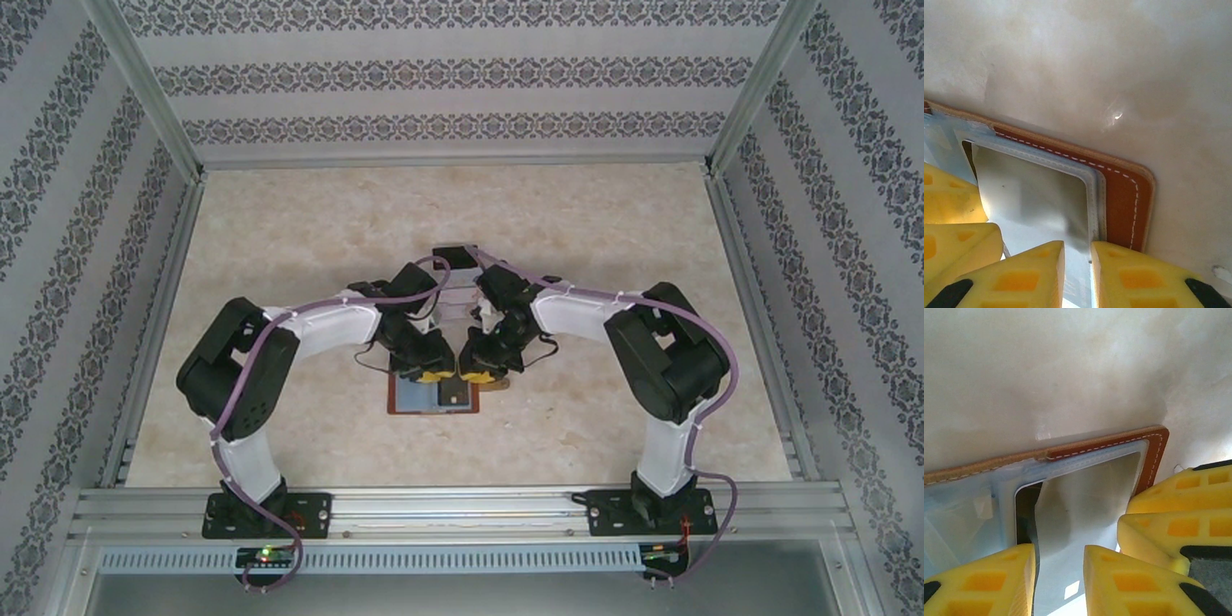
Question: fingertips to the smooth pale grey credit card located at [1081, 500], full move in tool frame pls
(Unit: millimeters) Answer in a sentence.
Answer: The gripper-frame move from the fingertips to the smooth pale grey credit card located at [1081, 500] is 8 millimeters to the right, 18 millimeters up and 10 millimeters forward.

